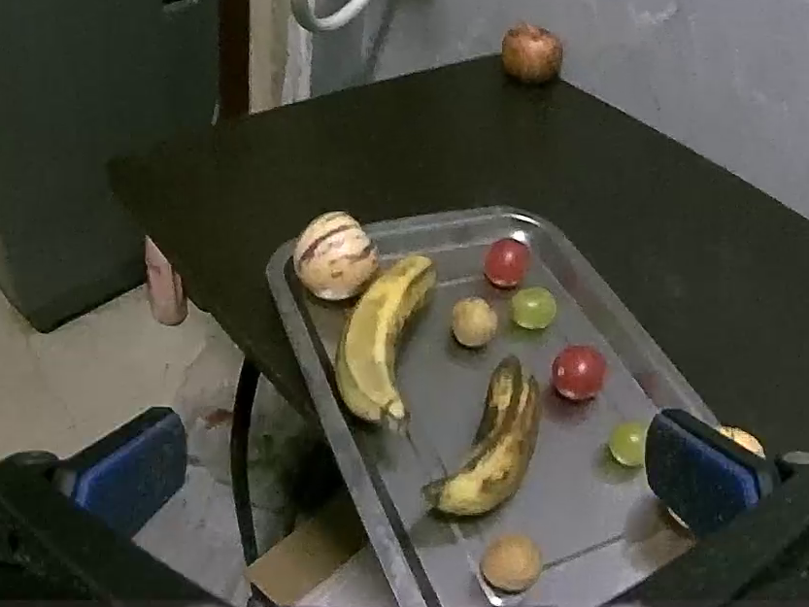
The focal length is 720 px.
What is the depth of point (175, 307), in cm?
139.0
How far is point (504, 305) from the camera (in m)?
0.459
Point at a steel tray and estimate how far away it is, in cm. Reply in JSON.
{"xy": [600, 528], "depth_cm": 33.3}
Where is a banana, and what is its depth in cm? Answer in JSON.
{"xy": [368, 345], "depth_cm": 36.8}
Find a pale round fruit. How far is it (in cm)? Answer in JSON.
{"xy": [336, 256], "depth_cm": 41.2}
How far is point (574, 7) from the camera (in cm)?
72.5
